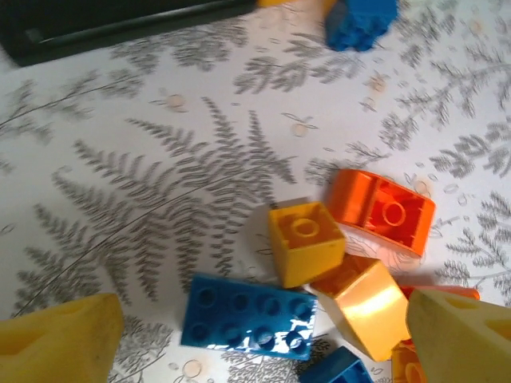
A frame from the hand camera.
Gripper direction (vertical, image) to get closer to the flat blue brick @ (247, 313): down.
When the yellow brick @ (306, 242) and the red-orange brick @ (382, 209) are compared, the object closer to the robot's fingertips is the yellow brick.
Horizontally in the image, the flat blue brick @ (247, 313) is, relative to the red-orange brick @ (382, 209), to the left.
